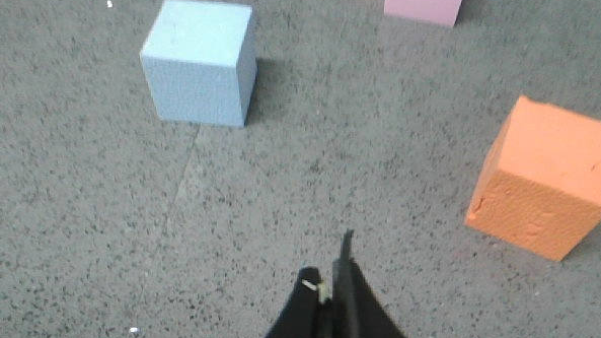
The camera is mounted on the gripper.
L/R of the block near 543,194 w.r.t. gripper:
right
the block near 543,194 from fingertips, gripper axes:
right by 4.3 inches / down by 1.2 inches / forward by 5.2 inches
